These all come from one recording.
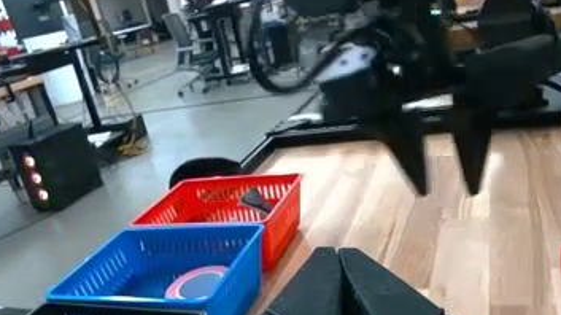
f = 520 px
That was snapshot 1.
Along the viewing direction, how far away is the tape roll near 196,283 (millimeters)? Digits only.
442

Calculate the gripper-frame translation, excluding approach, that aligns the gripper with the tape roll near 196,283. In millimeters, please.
93 left, then 169 down

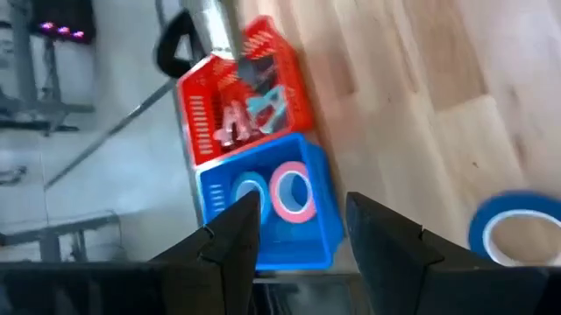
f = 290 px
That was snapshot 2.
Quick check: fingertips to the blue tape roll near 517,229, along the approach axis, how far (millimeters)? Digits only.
71

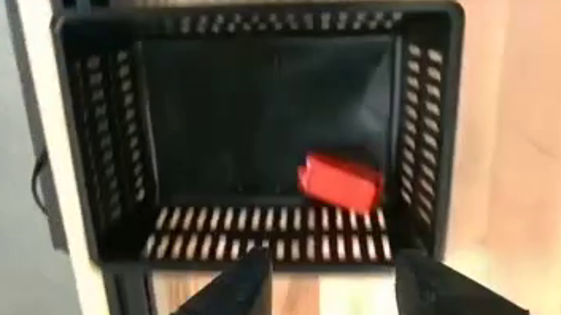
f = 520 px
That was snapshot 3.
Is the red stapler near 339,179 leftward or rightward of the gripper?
right

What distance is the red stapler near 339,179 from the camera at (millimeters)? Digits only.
241

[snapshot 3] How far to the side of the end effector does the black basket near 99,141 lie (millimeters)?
94 left

